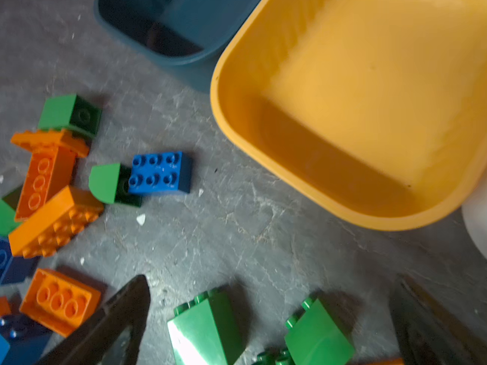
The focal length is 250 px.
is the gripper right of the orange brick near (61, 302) Yes
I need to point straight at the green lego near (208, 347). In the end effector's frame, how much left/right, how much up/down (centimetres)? Left 3.4 centimetres; down 8.6 centimetres
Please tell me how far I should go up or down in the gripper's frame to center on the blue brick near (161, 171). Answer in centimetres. Down 2.7 centimetres
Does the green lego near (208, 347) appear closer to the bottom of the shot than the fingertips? Yes
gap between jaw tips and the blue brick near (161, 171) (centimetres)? About 15.2 centimetres
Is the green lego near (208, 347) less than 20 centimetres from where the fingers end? Yes
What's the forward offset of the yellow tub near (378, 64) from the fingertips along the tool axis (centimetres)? About 16.1 centimetres
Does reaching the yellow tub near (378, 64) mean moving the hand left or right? Right
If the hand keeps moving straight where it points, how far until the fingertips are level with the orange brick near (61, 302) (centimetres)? About 7.5 centimetres
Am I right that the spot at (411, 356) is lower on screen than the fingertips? Yes
